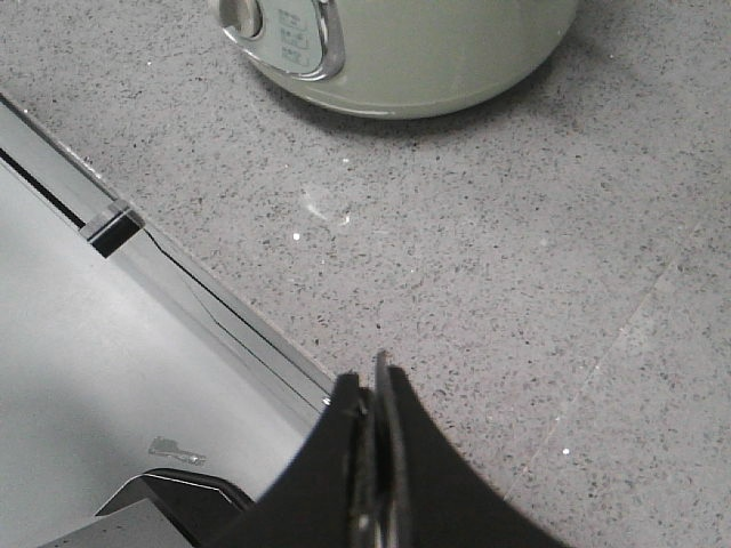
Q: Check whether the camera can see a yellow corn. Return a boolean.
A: false
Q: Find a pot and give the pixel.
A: (434, 58)
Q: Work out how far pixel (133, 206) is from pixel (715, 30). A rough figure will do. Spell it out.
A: four hundred twenty-two millimetres
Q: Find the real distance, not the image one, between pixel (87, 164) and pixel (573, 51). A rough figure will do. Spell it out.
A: three hundred forty millimetres
